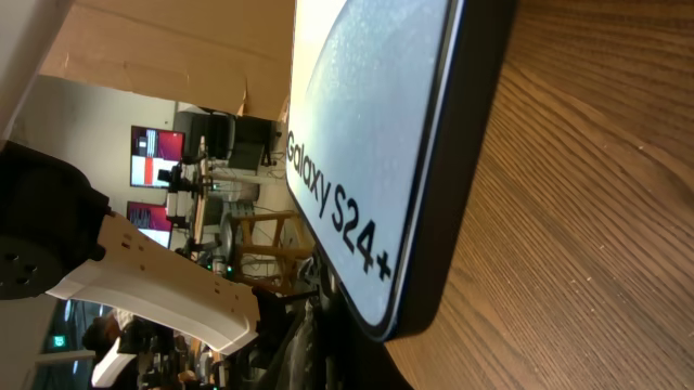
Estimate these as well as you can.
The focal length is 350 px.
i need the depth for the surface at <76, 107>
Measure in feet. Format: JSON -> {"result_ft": 10.7}
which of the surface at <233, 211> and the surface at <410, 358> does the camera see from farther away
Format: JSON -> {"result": "surface at <233, 211>"}
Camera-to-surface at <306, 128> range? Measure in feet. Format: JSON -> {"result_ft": 0.3}
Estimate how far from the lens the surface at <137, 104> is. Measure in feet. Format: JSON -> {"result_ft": 11.3}
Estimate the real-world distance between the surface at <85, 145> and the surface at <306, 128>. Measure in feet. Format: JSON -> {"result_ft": 13.3}
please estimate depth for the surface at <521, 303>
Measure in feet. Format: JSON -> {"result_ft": 0.9}
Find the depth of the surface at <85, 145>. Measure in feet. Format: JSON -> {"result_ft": 10.8}
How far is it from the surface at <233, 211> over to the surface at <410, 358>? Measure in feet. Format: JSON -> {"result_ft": 11.7}
